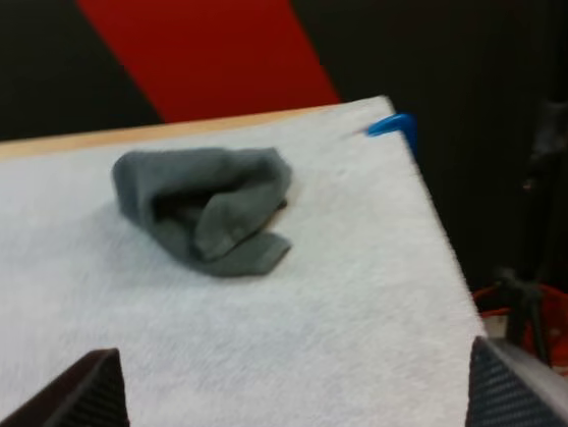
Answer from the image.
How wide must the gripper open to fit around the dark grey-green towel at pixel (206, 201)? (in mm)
About 145 mm.
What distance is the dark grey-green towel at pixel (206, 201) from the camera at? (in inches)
Looks like 22.0 in.
